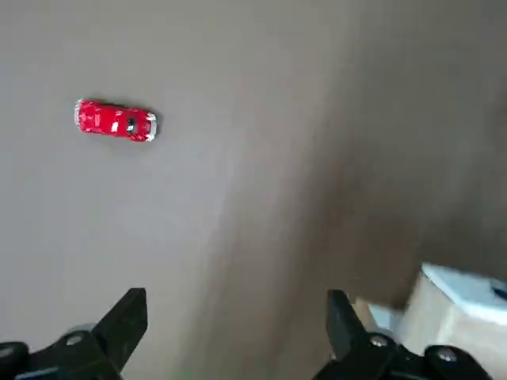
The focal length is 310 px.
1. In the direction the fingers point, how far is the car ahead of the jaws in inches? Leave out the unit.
10.1
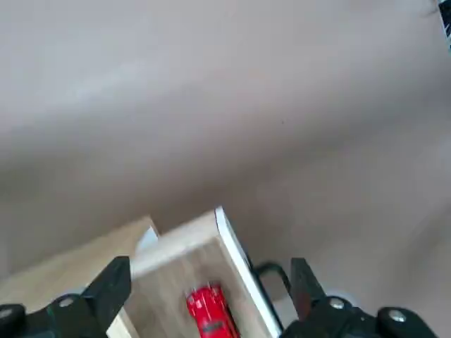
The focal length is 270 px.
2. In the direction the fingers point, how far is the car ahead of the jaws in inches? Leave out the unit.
5.7
